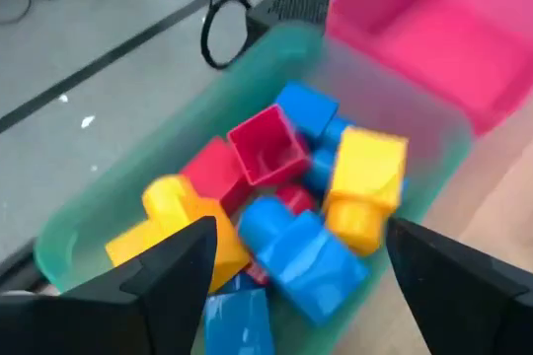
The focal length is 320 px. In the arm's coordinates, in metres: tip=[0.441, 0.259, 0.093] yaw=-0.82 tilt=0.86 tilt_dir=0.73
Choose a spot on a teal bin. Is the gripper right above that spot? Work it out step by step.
Teal bin: pixel (83, 213)
Spot straight below the gripper: (295, 256)
Offset right in the image ≈ -0.101 m
Offset up in the image ≈ 0.025 m
Image right, in the arm's axes = (cos(yaw), sin(yaw)) = (cos(-0.82), sin(-0.82)) = (0.682, -0.731)
Image up, in the arm's axes = (-sin(yaw), cos(yaw)) = (0.731, 0.682)
Move = offset right * image right + offset up * image up = -0.101 * (0.682, -0.731) + 0.025 * (0.731, 0.682) = (-0.051, 0.091) m
Target = tip + move = (0.441, 0.259) + (-0.051, 0.091) = (0.390, 0.350) m
Length of the move = sqrt((-0.051)^2 + 0.091^2) = 0.104 m
Lined up (within 0.02 m)? 0.104 >= 0.02, so no
